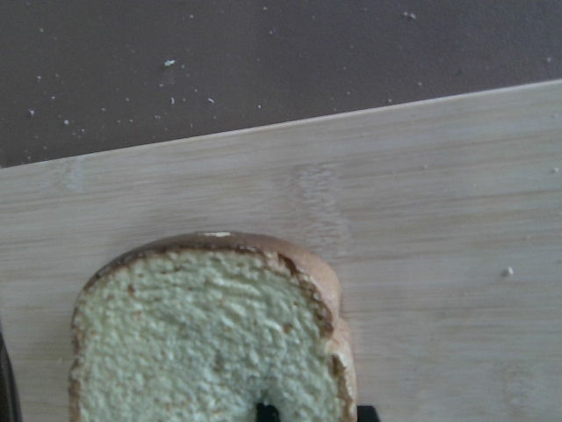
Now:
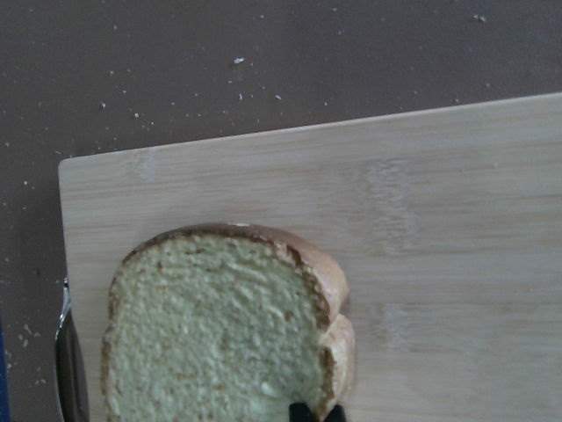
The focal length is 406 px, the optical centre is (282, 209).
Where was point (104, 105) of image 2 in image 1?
[32, 112]
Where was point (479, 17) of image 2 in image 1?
[409, 14]
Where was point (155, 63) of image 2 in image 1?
[84, 67]
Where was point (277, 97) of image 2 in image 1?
[210, 100]
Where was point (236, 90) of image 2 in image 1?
[168, 93]
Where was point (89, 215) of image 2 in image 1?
[16, 230]
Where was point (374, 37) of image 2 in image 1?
[305, 36]
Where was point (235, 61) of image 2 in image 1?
[166, 63]
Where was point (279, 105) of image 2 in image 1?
[212, 108]
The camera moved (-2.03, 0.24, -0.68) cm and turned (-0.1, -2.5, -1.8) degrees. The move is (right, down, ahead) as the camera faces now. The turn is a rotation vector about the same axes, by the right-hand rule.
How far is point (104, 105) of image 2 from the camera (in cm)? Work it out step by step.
In image 1: (32, 112)
Lens distortion: small
Without the rotation = (32, 112) rotated by (0.1, 2.5, 1.8) degrees = (59, 106)
Shift in x = 59 − 104 = -45 px
Pixels from centre = 59 − 282 = -223 px
Depth = (focal length × move right − pixels from centre × move ahead) / shift = (406 × (-2.03) − (-223) × (-0.68)) / (-45) = (-824.18 − 151.64) / (-45) = -975.82 / (-45) = 21.7 cm
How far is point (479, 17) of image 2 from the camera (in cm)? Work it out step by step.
In image 1: (409, 14)
Lens distortion: small
Without the rotation = (409, 14) rotated by (0.1, 2.5, 1.8) degrees = (435, 15)
Shift in x = 435 − 479 = -44 px
Pixels from centre = 435 − 282 = 153 px
Depth = (focal length × move right − pixels from centre × move ahead) / shift = (406 × (-2.03) − 153 × (-0.68)) / (-44) = (-824.18 − (-104.04)) / (-44) = -720.14 / (-44) = 16.4 cm
